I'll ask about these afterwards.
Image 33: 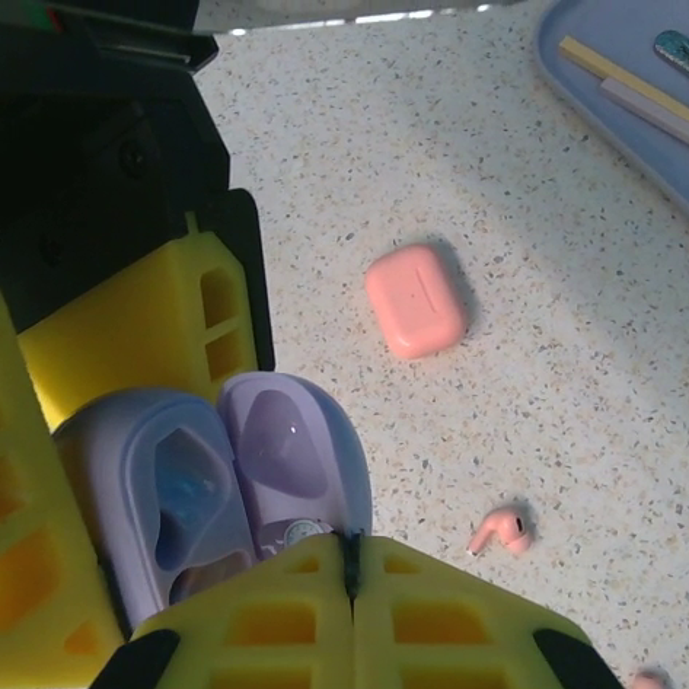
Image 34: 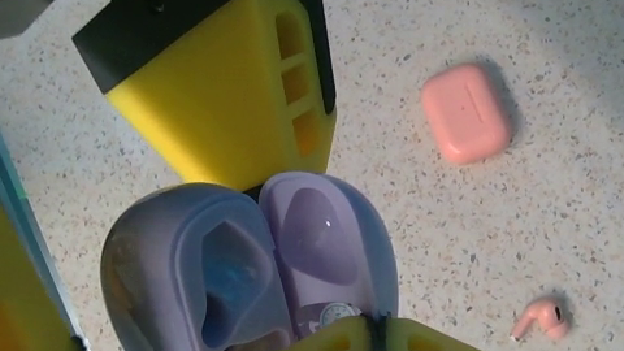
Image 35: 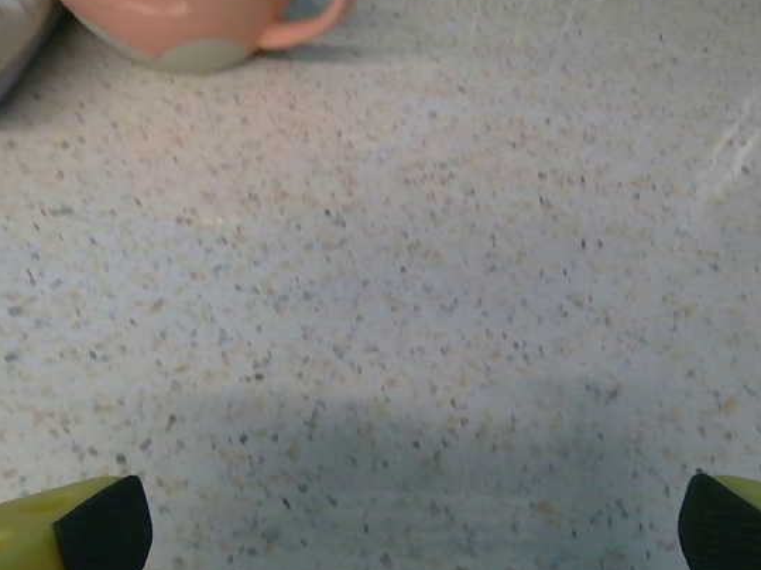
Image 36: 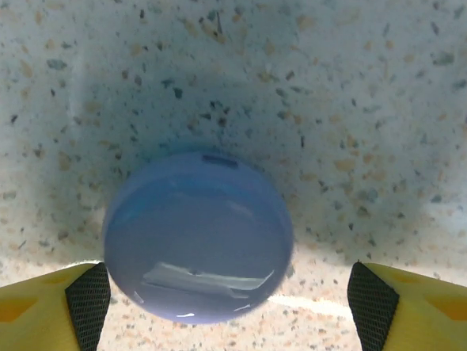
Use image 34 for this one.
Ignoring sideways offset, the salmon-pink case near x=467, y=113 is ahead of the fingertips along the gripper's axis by 21 centimeters.
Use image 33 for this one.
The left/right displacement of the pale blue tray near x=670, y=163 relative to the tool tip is 17 centimeters right.
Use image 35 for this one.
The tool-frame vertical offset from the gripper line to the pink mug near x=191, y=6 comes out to 8 centimeters up.
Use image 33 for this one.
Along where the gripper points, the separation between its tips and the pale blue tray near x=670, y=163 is 25 centimeters.
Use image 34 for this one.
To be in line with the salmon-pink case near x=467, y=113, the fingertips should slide 5 centimeters right.
